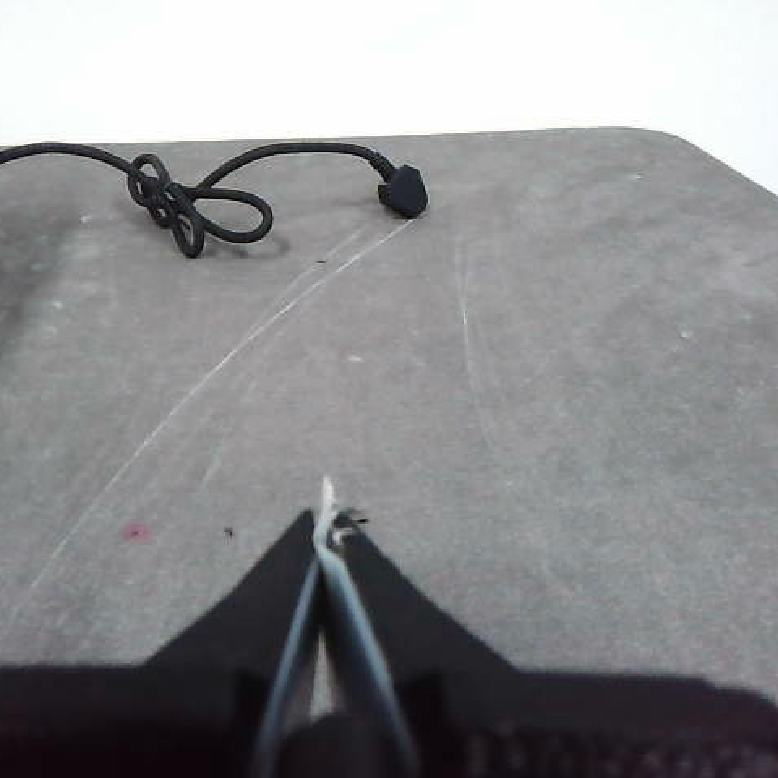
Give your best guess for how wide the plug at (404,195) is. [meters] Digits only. 0.04
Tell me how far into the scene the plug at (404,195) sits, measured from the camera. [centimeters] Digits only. 54
